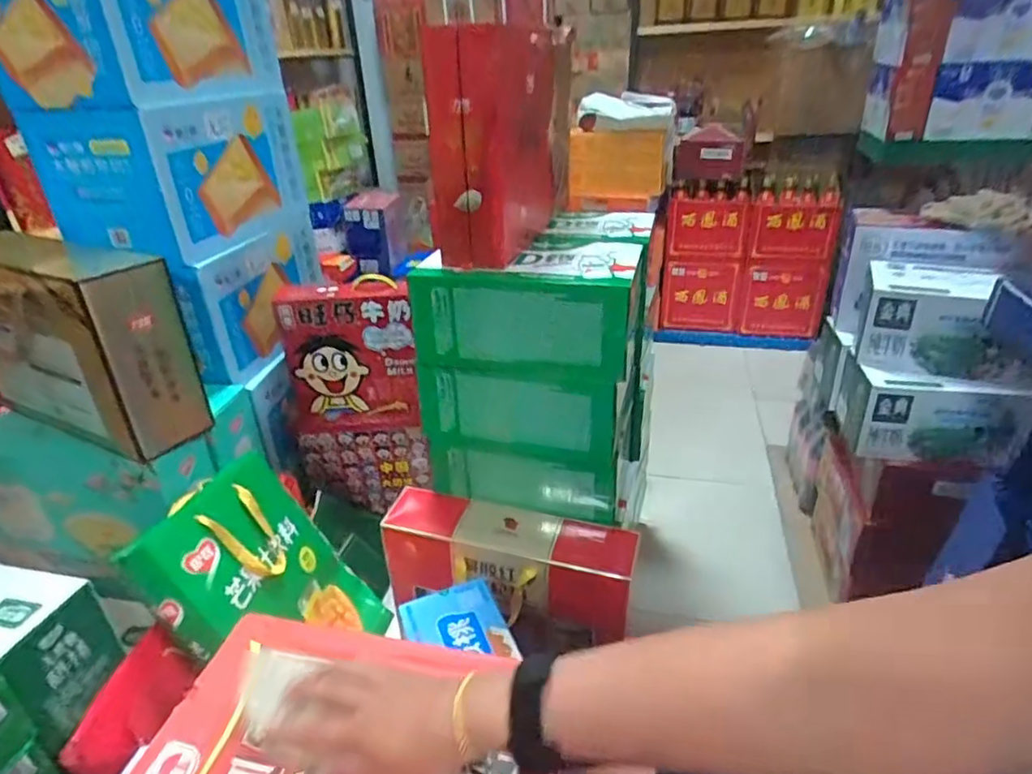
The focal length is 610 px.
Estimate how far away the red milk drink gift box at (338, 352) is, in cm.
126.7
